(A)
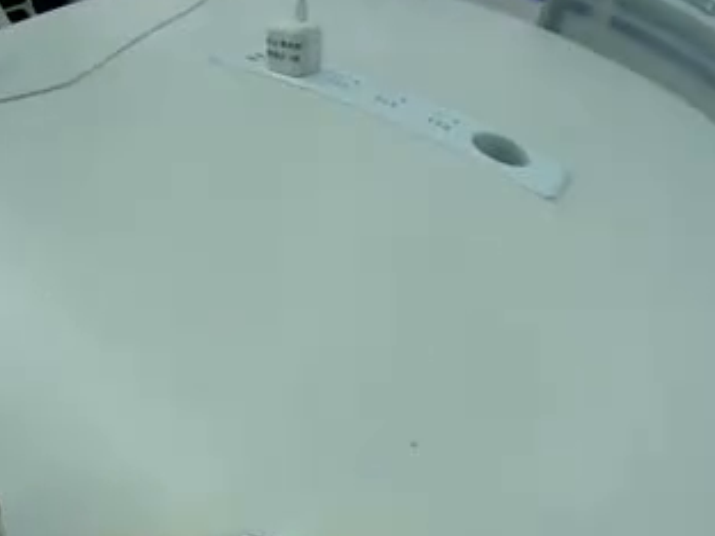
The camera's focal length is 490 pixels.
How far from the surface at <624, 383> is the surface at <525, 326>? 2.0 inches.
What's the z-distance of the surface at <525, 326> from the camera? 7.5 inches.
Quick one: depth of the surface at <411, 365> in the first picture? 6.6 inches.
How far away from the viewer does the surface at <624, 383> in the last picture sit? 7.0 inches.
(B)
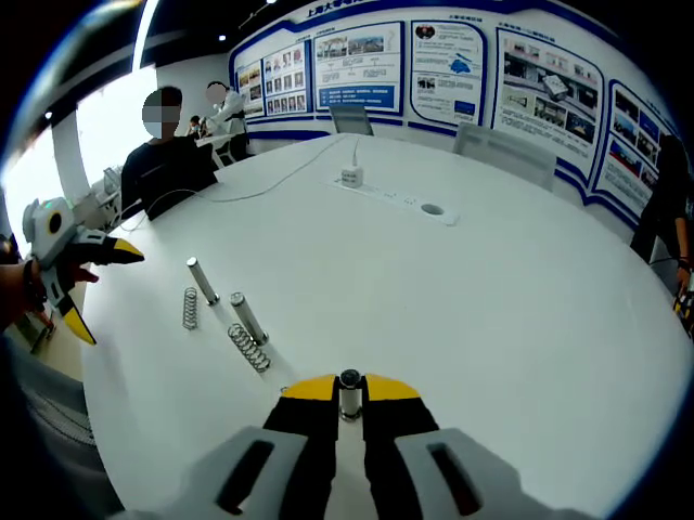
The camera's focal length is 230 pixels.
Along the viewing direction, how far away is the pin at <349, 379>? 4.4 inches.
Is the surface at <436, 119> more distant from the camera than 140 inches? No.
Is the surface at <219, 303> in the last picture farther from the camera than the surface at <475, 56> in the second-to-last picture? No.
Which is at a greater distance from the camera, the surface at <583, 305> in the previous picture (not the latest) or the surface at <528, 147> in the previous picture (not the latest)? The surface at <528, 147> in the previous picture (not the latest).
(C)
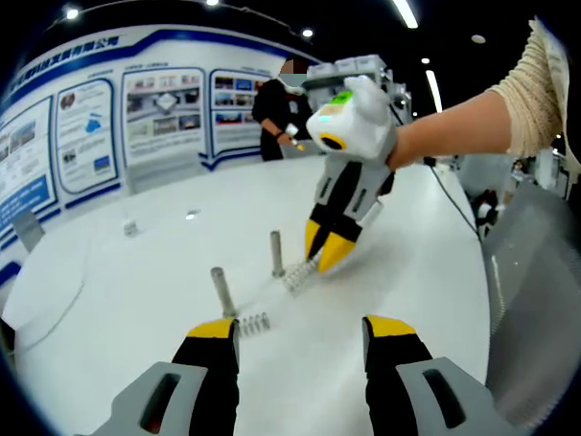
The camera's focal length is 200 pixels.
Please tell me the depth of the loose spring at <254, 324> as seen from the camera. 6.9 inches.
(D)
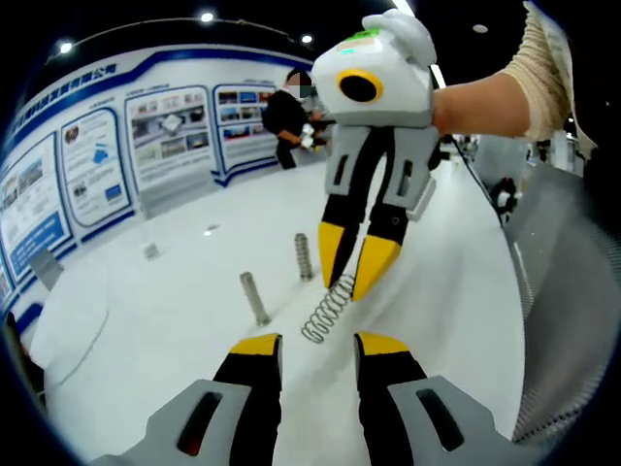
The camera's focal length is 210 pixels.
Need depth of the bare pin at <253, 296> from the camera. 6.9 inches.
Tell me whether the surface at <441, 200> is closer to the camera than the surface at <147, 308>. No.
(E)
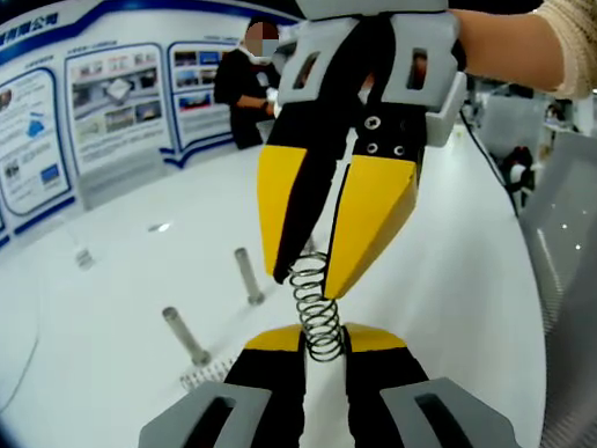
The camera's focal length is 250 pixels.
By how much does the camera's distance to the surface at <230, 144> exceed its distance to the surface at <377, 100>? 95.9 inches.
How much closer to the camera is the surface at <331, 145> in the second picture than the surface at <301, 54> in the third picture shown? 72.2 inches.
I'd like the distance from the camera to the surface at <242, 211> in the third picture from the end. 18.3 inches.
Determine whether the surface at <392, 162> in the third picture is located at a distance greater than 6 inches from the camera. Yes.
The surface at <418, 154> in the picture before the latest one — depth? 4.6 inches.
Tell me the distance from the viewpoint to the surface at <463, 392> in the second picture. 5.8 inches.
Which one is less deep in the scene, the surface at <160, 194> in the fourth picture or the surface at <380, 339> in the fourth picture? The surface at <380, 339> in the fourth picture.
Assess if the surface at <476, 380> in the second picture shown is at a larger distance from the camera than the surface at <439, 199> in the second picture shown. No.
